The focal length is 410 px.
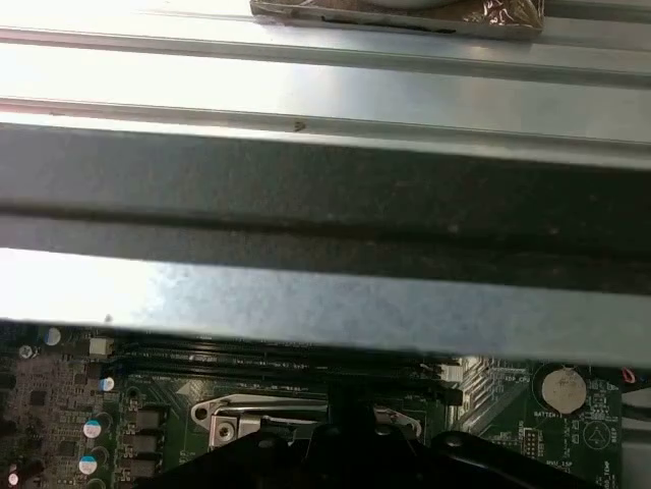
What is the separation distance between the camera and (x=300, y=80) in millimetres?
220

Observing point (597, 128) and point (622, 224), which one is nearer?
point (622, 224)

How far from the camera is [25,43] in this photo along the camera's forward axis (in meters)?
0.221

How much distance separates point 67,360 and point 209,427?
72 mm

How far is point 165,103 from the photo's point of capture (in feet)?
0.714

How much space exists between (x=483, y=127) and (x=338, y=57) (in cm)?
8.8

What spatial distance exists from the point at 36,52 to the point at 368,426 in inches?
10.07

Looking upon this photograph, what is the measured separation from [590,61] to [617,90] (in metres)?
0.022

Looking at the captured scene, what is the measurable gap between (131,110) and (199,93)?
39 mm

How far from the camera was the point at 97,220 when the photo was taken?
3.8cm

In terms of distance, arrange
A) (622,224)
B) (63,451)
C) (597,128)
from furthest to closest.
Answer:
(597,128) → (63,451) → (622,224)

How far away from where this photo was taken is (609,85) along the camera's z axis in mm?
221

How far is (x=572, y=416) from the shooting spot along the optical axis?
18.1 centimetres

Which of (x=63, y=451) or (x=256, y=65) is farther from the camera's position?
(x=256, y=65)

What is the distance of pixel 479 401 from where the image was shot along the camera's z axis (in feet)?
0.595

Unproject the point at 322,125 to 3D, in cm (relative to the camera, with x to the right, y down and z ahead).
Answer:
(0.0, -6.8, 22.3)

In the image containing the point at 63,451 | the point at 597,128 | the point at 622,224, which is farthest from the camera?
the point at 597,128

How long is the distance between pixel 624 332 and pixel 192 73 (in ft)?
0.761

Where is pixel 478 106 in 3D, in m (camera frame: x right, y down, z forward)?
(0.085, -0.078, 0.220)

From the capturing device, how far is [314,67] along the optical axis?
0.725ft

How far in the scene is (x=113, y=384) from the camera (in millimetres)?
177

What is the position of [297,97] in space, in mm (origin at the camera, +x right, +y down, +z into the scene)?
(-14, -82, 219)
